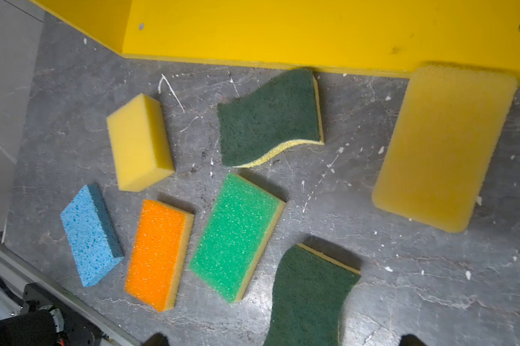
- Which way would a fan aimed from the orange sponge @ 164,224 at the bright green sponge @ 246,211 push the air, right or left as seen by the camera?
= right
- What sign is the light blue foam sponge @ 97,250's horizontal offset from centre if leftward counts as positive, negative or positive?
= positive
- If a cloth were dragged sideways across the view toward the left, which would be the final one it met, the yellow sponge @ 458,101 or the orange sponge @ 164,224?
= the orange sponge
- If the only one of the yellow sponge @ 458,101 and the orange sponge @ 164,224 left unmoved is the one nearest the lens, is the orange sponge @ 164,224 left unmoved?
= no
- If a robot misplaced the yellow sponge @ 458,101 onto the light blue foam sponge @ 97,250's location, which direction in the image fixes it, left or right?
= right
